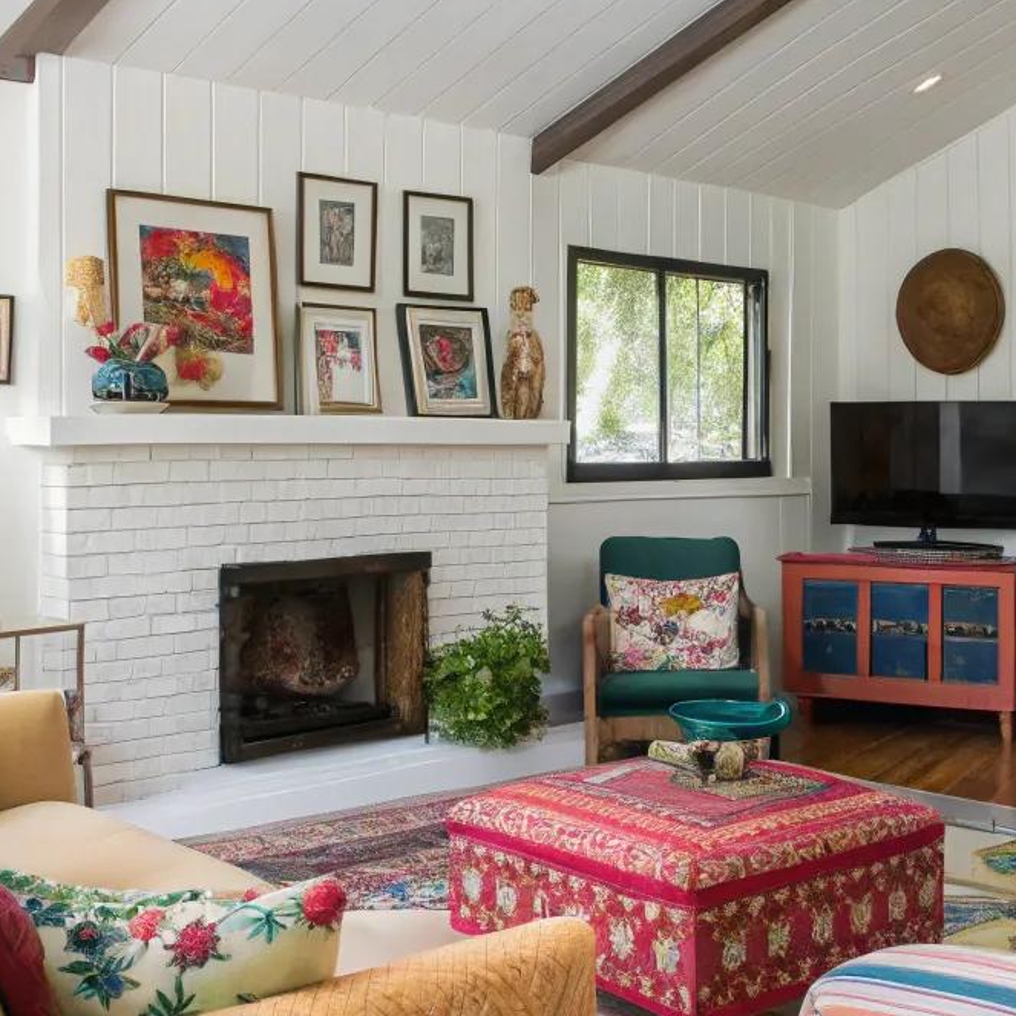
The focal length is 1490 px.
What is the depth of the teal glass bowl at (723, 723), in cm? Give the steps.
Edge pixels: (671, 718), (792, 716)
Actual size ≈ 30.2 cm
Size in the image = √((792 − 671)² + (718 − 716)²) = 121 px
Distance from the camera = focal length × actual size / size in the image = 1490 × 30.2 / 121 = 371.9 cm
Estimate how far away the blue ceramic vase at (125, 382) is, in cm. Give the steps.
Edge pixels: (90, 381), (168, 383)
Actual size ≈ 23.3 cm
Size in the image = √((168 − 90)² + (383 − 381)²) = 78 px
Distance from the camera = focal length × actual size / size in the image = 1490 × 23.3 / 78 = 445.1 cm
